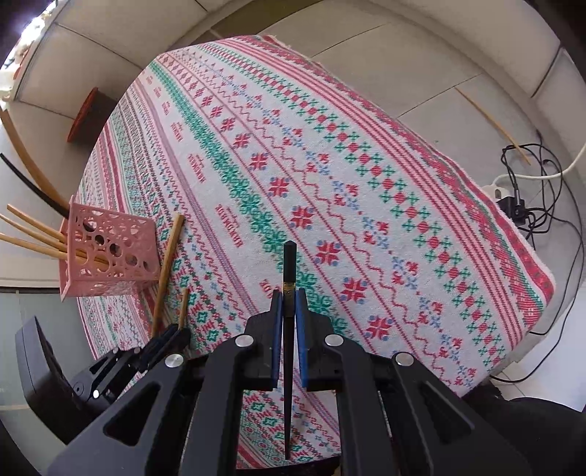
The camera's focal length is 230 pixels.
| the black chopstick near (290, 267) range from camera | 0.117 m |
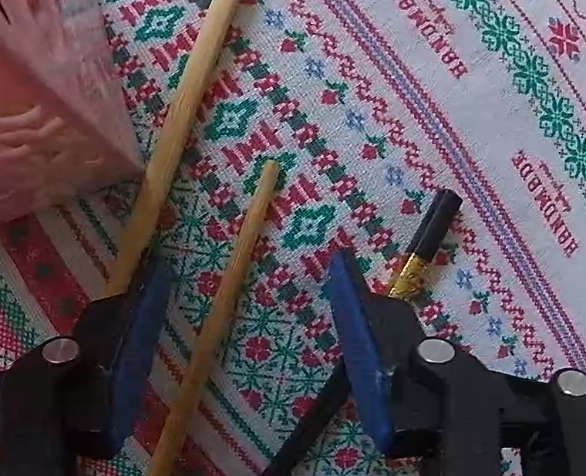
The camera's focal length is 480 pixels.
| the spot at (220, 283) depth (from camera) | 0.125 m |
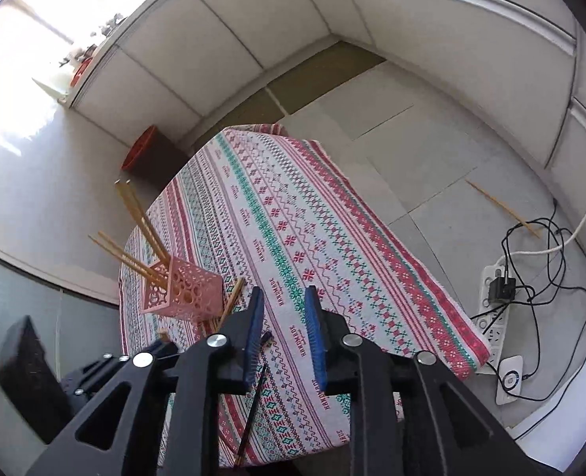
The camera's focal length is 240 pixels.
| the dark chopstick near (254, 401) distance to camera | 0.262 m |
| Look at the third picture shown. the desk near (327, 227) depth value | 0.308 m |
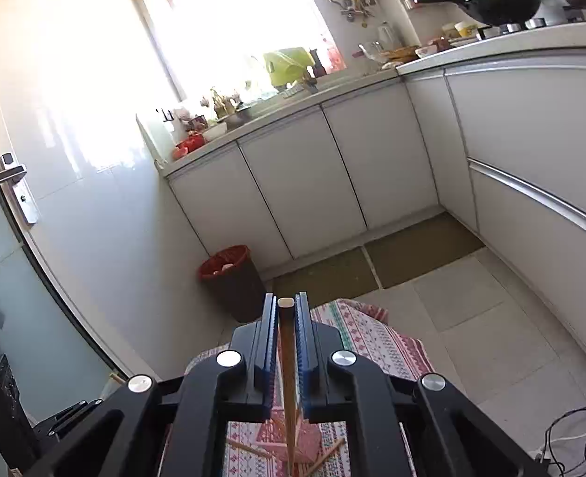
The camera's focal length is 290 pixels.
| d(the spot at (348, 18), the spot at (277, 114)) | 0.937 m |
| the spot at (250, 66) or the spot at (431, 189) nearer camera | the spot at (431, 189) |
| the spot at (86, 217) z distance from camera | 0.713 m |
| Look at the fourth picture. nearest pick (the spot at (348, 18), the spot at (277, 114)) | the spot at (277, 114) |
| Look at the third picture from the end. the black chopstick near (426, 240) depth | 0.128 m |
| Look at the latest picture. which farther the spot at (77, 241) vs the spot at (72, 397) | the spot at (77, 241) |
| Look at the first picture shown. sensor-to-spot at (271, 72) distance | 0.167 m |
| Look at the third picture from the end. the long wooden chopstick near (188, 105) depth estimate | 0.118 m |
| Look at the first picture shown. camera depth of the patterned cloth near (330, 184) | 0.141 m |
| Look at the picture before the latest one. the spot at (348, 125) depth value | 0.708 m |
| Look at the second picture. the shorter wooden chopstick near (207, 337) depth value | 0.122 m |
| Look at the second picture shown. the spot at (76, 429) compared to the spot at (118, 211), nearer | the spot at (76, 429) |
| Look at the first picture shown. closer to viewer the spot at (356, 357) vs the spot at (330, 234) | the spot at (356, 357) |
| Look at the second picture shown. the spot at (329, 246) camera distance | 0.128 m |
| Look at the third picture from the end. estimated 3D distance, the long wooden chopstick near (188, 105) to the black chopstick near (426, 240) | 0.074 m |
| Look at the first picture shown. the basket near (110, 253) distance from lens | 0.149 m |
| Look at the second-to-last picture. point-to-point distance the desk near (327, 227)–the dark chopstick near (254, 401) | 0.248 m |
